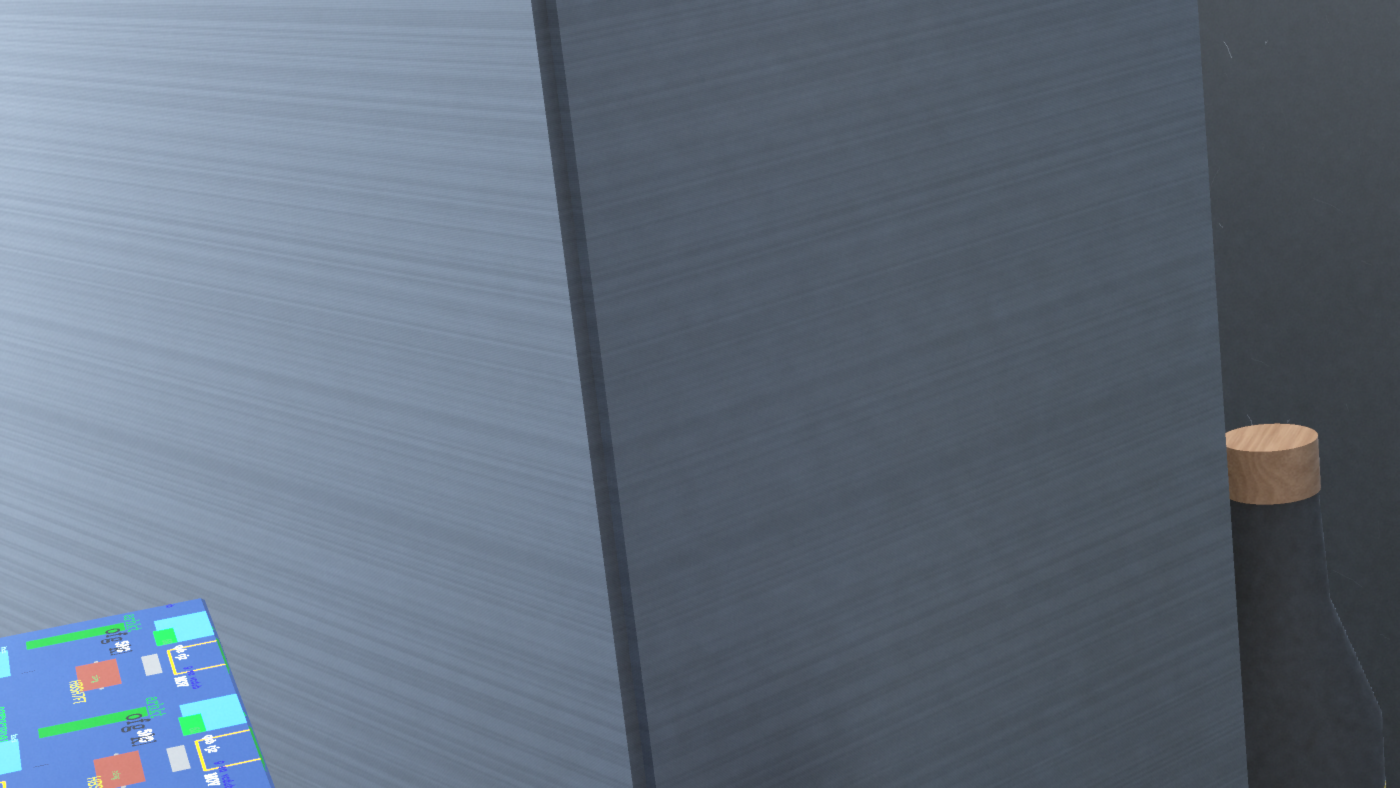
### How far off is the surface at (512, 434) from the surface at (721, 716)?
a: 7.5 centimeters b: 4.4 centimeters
a

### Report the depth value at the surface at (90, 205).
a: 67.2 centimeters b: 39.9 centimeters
a

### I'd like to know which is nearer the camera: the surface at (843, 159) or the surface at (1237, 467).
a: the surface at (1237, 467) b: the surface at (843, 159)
b

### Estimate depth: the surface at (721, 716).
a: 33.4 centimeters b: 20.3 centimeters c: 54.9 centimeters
c

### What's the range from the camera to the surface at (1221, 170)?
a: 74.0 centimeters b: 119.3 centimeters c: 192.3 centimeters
b

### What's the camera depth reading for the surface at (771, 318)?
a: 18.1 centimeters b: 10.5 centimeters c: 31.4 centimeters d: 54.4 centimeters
d

